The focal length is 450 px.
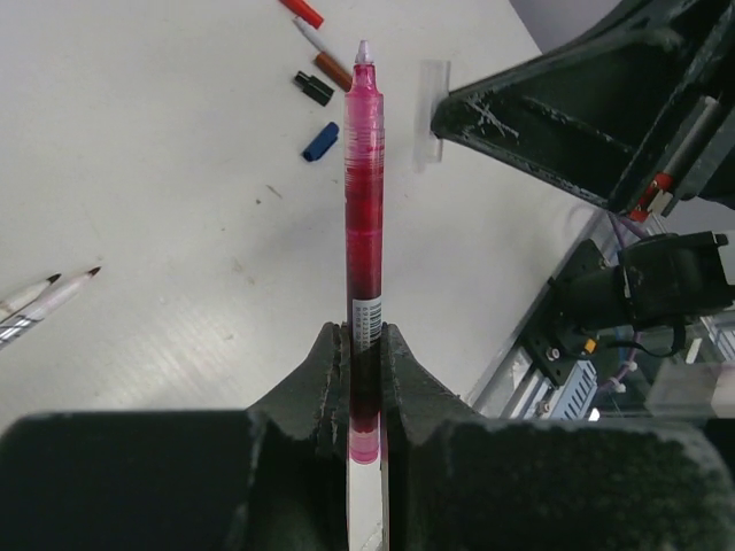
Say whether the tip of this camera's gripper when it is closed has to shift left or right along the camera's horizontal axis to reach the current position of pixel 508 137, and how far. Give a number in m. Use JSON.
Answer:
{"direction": "right", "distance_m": 0.057}

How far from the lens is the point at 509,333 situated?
0.439 m

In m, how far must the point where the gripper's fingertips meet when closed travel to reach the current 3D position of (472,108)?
0.100

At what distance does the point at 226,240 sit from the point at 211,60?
0.144 m

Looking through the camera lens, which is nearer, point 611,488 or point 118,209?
point 611,488

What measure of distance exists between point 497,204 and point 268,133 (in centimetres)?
25.5

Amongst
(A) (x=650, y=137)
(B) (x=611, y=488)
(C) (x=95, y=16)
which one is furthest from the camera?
(C) (x=95, y=16)

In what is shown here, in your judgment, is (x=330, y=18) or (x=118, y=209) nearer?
(x=118, y=209)

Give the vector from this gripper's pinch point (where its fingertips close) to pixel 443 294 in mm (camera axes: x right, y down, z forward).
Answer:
(68, -5, 255)

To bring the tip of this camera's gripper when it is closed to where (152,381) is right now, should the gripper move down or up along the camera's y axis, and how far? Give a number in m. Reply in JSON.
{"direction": "down", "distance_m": 0.041}

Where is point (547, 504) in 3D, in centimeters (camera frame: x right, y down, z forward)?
(1.2, 1.5, 2.9)

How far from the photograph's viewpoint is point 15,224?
0.804ft

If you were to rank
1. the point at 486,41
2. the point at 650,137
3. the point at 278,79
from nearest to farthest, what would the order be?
the point at 650,137, the point at 278,79, the point at 486,41

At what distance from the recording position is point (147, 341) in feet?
0.872

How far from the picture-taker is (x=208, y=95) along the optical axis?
12.91 inches

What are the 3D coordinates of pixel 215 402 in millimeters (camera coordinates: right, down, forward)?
(-94, 76, 278)

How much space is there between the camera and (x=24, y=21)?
27.4 centimetres

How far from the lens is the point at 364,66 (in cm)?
10.1

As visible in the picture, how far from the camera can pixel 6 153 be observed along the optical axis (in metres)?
0.251

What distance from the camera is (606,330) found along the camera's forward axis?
0.503 meters

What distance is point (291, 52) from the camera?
1.248 feet

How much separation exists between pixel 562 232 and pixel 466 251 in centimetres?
17.0

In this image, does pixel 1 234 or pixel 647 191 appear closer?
pixel 647 191

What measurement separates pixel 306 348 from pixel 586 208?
0.439 meters

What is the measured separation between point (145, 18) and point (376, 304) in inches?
12.51

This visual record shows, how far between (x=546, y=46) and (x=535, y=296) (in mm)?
397

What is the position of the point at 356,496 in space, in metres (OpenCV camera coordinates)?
(-0.008, 0.151, 0.312)
